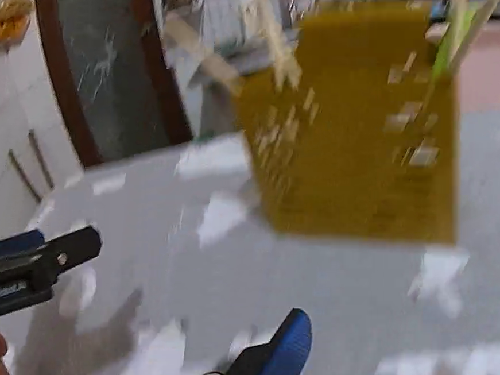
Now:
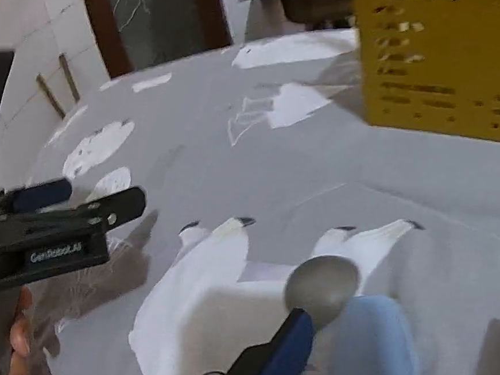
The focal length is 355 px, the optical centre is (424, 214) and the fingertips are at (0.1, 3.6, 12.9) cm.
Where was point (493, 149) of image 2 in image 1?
[375, 251]
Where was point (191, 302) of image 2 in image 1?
out of view
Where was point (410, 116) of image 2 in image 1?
[306, 228]
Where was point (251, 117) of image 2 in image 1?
[186, 231]
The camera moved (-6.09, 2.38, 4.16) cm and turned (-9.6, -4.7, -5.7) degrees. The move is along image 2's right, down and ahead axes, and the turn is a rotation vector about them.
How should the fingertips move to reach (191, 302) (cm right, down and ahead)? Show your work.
Same point in image 1: out of view, so can't triangulate
Depth ~ 15.0 cm
Right of the camera ~ -12.0 cm
Down from the camera ~ 4.6 cm
Offset = (right, down, depth) - fingertips = (-12.0, 4.6, 15.0) - (0.1, 3.6, 12.9) = (-12.1, 1.0, 2.1) cm
Between the fingers? no
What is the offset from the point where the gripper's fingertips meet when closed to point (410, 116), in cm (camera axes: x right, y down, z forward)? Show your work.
Same point in image 1: (306, 228)
Lens distortion: too large to triangulate
Depth ~ 23.3 cm
Right of the camera ~ -0.9 cm
Down from the camera ~ -6.6 cm
Offset = (right, down, depth) - fingertips = (-0.9, -6.6, 23.3) - (0.1, 3.6, 12.9) = (-1.0, -10.2, 10.4) cm
Between the fingers? no
